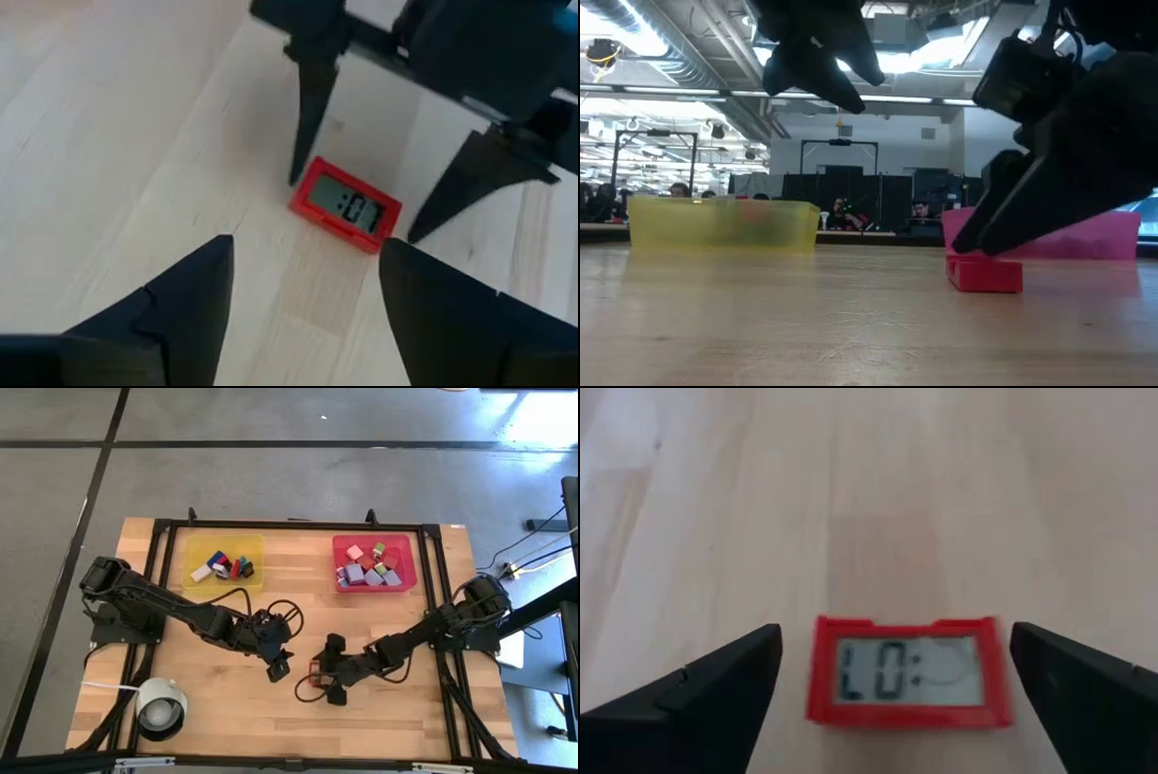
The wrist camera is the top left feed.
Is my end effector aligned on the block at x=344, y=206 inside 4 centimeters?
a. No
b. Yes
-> a. No
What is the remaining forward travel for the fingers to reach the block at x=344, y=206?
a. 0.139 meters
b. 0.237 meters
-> a. 0.139 meters
